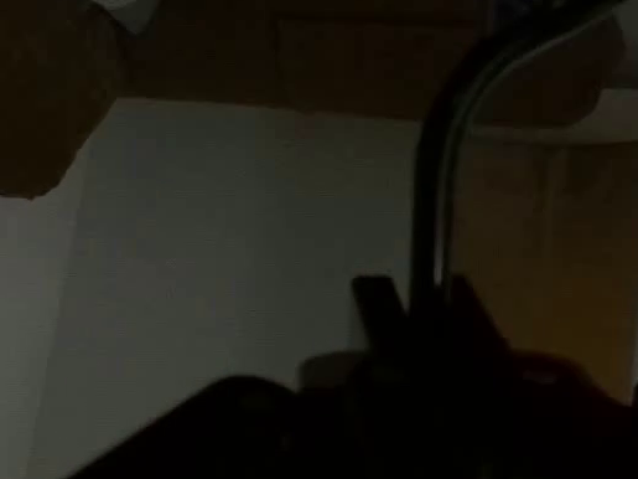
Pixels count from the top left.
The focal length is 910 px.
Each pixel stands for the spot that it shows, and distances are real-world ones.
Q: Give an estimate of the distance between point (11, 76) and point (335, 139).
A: 0.60 metres
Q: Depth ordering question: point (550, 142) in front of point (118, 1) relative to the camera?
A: No
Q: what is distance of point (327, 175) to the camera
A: 1.53 metres
